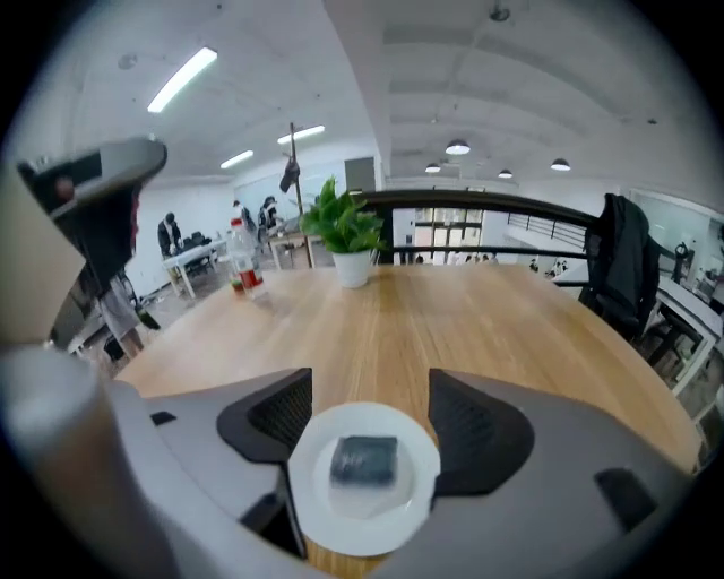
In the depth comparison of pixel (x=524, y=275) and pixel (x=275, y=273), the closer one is pixel (x=524, y=275).
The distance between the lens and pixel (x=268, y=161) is 440.6 cm.
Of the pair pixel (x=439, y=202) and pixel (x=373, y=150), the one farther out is pixel (x=373, y=150).
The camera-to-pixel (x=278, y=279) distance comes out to 56.5 cm.
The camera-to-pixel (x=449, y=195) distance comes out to 56.7 cm.
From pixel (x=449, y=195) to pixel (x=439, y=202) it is 5.0 cm.
